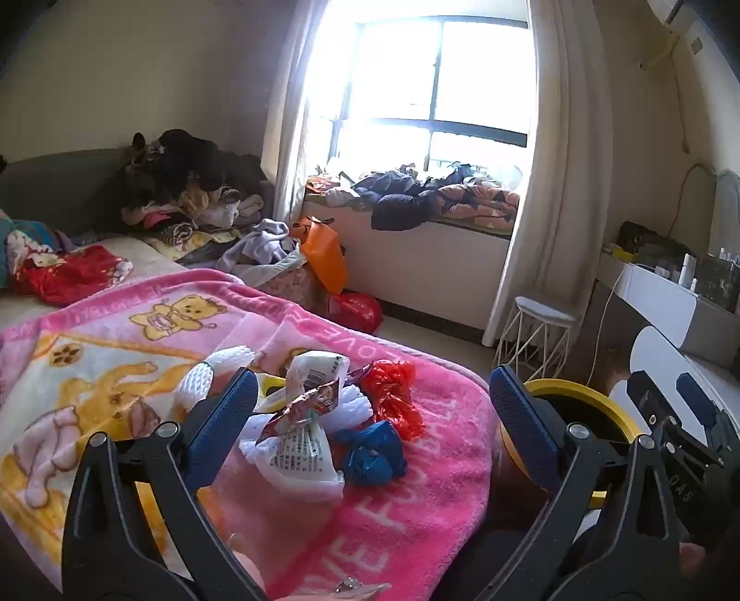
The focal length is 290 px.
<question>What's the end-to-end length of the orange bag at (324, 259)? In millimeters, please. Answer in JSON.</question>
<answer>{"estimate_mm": 469}</answer>
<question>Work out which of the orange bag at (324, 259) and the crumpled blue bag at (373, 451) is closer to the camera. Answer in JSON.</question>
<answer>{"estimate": "crumpled blue bag"}</answer>
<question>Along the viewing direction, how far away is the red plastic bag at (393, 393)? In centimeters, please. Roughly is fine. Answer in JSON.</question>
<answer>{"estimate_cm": 34}</answer>
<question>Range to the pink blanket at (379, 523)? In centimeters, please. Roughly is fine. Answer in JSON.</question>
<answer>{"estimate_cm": 20}</answer>
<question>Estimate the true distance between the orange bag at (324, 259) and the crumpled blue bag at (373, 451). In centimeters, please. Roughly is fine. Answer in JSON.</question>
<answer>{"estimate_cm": 140}</answer>
